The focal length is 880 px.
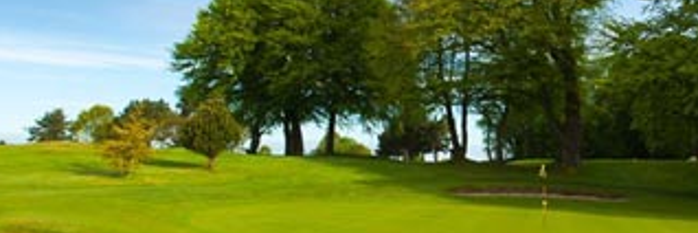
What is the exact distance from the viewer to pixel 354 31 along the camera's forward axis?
194ft

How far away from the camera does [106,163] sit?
42.8m

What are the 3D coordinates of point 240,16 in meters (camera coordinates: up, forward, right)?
(6.40, 59.24, -6.72)

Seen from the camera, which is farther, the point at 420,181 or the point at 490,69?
the point at 490,69

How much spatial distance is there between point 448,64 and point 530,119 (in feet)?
23.3

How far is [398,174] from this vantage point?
4075cm

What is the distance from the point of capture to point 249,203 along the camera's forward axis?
2631 centimetres

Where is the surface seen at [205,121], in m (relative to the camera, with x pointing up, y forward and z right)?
(-0.25, 40.34, -6.05)

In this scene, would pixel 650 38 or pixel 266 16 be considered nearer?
pixel 650 38

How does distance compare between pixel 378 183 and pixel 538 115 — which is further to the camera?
pixel 538 115

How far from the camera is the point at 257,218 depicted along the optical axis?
70.6 feet

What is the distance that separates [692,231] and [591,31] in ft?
91.5

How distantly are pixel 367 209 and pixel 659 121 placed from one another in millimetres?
17741

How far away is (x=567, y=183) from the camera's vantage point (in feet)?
124

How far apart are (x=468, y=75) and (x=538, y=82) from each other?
3.89 meters

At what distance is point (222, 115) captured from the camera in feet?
133

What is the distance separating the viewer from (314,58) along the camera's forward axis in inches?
2351

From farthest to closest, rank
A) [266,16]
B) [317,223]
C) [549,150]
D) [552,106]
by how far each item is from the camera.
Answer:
[549,150] > [266,16] > [552,106] > [317,223]

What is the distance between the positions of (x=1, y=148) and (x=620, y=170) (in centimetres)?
3202

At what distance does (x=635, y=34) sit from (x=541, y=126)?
106 feet

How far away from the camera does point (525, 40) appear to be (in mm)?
45095

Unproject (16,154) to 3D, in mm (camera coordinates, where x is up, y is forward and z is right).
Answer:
(-1811, 44637, -15023)

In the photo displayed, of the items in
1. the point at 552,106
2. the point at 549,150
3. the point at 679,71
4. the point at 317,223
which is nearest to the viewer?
the point at 317,223
